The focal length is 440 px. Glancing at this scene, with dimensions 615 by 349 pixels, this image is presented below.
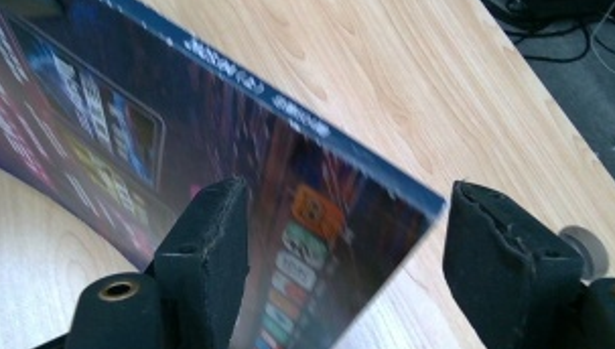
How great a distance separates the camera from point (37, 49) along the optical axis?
0.162 meters

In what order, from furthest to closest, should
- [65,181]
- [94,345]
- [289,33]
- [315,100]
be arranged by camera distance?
[289,33], [315,100], [65,181], [94,345]

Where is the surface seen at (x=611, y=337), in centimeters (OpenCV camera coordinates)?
(4.2, 2.2, 5.8)

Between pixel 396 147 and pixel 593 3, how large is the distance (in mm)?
1552

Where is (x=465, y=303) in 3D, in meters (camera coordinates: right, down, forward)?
(0.034, 0.028, 0.093)

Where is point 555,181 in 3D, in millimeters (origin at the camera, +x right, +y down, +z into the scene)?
(227, 7, 401)

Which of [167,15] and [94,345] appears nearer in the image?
[94,345]

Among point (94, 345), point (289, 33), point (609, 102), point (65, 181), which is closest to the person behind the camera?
point (94, 345)

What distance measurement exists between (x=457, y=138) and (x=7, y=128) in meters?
0.342

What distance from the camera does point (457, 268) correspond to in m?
0.096

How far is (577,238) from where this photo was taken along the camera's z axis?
375 mm

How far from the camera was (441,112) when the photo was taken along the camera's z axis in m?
0.414

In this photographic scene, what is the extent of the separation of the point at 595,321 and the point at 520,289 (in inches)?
0.46

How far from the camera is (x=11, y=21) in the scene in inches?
6.22

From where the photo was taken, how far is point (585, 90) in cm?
146.5

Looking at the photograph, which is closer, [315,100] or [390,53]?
[315,100]

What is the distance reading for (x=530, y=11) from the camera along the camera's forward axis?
147.8cm

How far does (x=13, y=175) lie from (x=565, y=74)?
162.8 cm

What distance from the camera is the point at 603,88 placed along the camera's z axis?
1491mm

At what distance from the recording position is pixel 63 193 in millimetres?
278

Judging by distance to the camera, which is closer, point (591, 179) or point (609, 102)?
point (591, 179)

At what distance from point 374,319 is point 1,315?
23.9cm

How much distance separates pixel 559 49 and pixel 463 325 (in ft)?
5.048
